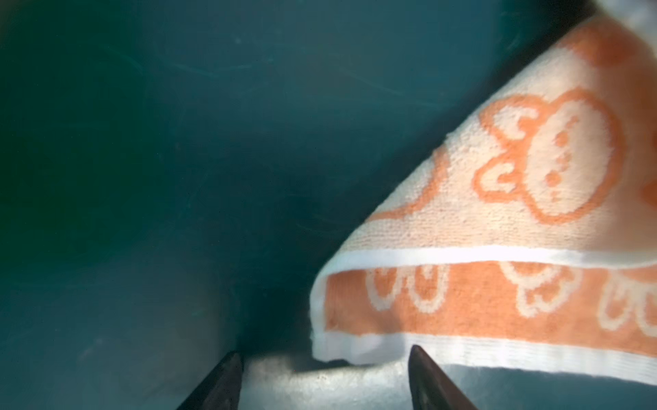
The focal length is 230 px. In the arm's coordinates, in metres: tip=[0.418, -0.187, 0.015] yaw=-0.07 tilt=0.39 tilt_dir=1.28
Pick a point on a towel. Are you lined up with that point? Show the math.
Towel: pixel (498, 267)
Spot straight below the gripper: (322, 345)
Offset right in the image ≈ 0.074 m
Offset up in the image ≈ 0.030 m
Image right, in the arm's axes = (cos(yaw), sin(yaw)) = (cos(-0.07), sin(-0.07)) = (0.998, -0.070)
Image up, in the arm's axes = (-sin(yaw), cos(yaw)) = (0.070, 0.998)
Move = offset right × image right + offset up × image up = 0.074 × (0.998, -0.070) + 0.030 × (0.070, 0.998) = (0.076, 0.025) m
New position = tip + move = (0.418, -0.187) + (0.076, 0.025) = (0.494, -0.162) m
Length of the move = √(0.076² + 0.025²) = 0.080 m
Lined up (within 0.02 m)? 0.080 ≥ 0.02, so no
